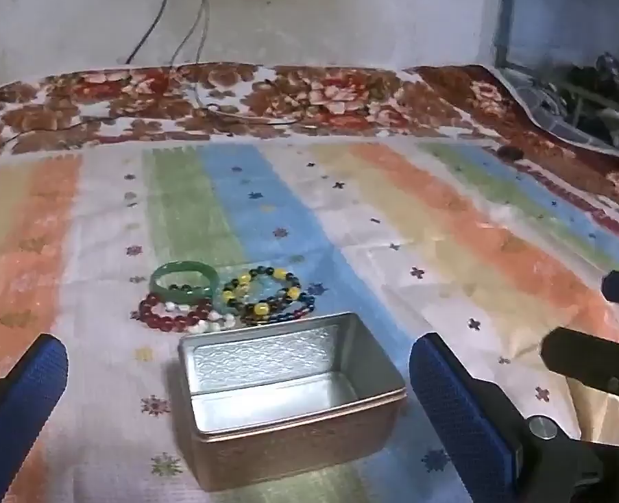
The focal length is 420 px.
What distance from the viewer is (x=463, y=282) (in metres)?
0.531

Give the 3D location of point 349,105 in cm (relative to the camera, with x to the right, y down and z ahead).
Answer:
(12.0, -39.7, 111.2)

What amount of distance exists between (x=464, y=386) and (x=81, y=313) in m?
0.398

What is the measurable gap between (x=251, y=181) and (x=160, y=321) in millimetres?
358

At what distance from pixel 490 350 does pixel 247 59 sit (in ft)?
3.574

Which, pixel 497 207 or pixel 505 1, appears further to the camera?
pixel 505 1

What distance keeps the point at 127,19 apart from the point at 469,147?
3.329 ft

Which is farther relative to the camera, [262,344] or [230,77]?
[230,77]

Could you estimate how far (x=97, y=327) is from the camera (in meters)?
0.373

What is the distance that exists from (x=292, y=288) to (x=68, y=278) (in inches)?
10.10

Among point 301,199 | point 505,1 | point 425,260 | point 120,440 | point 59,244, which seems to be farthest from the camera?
point 505,1

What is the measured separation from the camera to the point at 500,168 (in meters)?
0.945

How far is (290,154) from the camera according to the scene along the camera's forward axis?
82.6 cm

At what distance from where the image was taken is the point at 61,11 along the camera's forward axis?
0.889 meters

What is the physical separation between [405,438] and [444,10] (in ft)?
4.777

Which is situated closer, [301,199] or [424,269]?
[424,269]

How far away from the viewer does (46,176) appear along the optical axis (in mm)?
619

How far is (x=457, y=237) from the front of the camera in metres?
0.624

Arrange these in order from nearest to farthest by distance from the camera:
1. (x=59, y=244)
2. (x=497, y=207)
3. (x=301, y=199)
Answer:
1. (x=59, y=244)
2. (x=301, y=199)
3. (x=497, y=207)

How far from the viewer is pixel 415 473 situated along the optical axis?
29.2 centimetres

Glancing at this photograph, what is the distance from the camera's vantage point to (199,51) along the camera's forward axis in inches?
43.71

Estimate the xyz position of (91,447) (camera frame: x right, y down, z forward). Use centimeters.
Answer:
(-15.6, 15.2, 26.2)

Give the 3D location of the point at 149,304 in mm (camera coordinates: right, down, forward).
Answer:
(-165, 57, 415)
